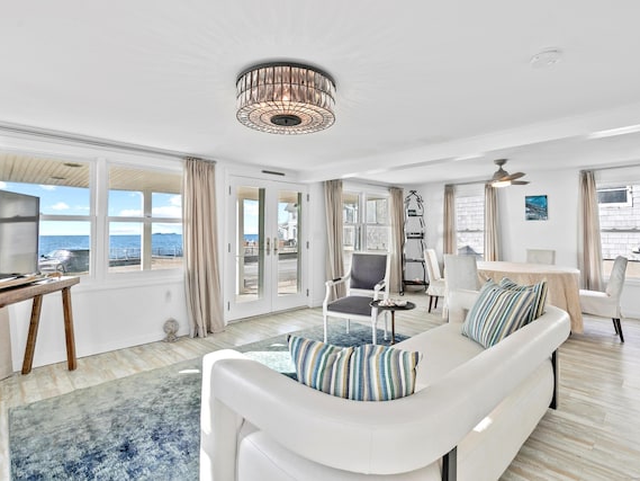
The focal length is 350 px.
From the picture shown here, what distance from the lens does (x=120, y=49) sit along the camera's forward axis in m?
1.82

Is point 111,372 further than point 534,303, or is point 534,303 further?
point 111,372

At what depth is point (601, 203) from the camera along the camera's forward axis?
223 inches

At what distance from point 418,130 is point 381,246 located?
4130mm

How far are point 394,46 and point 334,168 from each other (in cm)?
321

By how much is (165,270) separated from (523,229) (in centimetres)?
596

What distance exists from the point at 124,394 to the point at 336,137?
3025 millimetres

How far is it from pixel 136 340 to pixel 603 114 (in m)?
4.97

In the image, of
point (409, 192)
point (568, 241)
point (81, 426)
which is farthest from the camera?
point (409, 192)

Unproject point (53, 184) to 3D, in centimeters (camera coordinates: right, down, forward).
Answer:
(-271, -57, 341)

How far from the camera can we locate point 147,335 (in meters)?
3.97

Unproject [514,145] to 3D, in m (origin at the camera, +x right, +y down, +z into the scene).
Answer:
(1.86, -0.91, 3.41)

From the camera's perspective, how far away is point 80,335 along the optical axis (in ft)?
11.5

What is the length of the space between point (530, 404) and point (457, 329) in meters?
0.92

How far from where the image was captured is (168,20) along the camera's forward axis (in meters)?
1.60

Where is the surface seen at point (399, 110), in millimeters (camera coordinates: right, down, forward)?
(646, -1055, 2862)

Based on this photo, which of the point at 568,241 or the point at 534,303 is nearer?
the point at 534,303

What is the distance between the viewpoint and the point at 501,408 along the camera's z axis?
1.67 metres

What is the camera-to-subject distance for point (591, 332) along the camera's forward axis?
4.44 meters

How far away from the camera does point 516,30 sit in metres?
1.76

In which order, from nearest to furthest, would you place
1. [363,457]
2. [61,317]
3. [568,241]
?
1. [363,457]
2. [61,317]
3. [568,241]

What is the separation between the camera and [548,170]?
5958 mm

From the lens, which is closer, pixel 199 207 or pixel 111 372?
pixel 111 372
